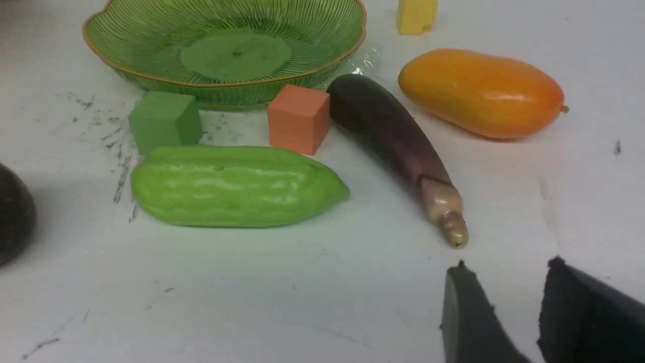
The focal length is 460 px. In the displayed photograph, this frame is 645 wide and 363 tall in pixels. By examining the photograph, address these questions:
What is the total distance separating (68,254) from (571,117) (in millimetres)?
389

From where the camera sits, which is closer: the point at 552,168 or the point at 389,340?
the point at 389,340

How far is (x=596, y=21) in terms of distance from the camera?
20.95 inches

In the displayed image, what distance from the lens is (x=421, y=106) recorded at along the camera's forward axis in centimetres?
37.5

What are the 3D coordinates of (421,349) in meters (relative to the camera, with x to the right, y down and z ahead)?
(0.045, 0.081, 0.234)

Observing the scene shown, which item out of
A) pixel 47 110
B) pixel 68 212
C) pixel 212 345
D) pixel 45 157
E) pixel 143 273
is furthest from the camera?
pixel 47 110

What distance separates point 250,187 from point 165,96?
121mm

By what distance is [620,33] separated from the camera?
1.677ft

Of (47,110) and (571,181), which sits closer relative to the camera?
(571,181)

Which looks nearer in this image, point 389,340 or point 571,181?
point 389,340

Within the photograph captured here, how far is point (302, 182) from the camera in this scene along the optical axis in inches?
10.44

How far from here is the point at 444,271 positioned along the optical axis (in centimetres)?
26.9

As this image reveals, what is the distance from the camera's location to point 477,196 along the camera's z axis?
0.316 meters

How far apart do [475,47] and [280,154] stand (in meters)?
0.299

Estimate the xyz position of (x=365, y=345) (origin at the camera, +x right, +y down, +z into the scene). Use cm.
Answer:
(1.7, 8.0, 23.4)

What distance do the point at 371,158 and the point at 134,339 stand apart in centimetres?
19.6

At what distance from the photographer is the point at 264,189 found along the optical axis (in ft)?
0.863

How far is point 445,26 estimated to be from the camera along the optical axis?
51.0 cm

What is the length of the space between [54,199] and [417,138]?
24.4 cm

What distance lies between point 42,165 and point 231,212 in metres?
0.162

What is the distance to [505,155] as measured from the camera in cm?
35.0

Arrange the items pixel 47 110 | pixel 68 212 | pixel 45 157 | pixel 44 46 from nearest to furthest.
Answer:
1. pixel 68 212
2. pixel 45 157
3. pixel 47 110
4. pixel 44 46

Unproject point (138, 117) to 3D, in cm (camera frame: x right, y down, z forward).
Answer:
(-13.2, -5.0, 31.3)
